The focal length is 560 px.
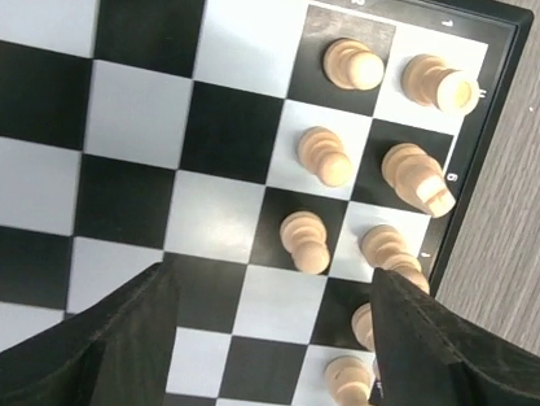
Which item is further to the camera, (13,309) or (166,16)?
(13,309)

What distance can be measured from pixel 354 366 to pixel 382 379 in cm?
9.8

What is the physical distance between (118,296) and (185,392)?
0.127 metres

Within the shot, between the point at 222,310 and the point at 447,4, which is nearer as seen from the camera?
the point at 447,4

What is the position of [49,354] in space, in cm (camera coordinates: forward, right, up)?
(8.6, -3.4, -2.3)

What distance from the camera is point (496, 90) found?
7.74 inches

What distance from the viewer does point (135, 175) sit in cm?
19.7

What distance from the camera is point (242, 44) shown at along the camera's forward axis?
18.4 cm

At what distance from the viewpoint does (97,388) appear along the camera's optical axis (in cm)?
8.5

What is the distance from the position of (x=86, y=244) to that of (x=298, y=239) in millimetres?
77

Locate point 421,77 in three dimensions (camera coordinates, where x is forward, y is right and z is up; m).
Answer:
(0.181, 0.049, 0.041)

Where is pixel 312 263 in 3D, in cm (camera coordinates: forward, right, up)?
(18.5, 1.4, -2.0)

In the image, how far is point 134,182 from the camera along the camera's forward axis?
19.7cm

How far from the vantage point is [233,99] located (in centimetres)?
19.0

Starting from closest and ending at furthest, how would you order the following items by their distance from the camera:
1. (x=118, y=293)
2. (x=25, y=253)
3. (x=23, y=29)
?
(x=118, y=293), (x=23, y=29), (x=25, y=253)

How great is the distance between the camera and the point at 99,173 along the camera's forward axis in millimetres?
195

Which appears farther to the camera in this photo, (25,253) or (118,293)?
(25,253)

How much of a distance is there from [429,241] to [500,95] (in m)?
0.060

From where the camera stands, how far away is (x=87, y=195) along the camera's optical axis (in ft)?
0.648

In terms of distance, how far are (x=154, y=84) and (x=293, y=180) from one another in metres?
0.058

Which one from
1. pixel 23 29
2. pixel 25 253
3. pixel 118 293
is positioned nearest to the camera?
pixel 118 293

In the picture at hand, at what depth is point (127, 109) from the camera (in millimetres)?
188

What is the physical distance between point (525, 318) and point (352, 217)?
0.355 feet
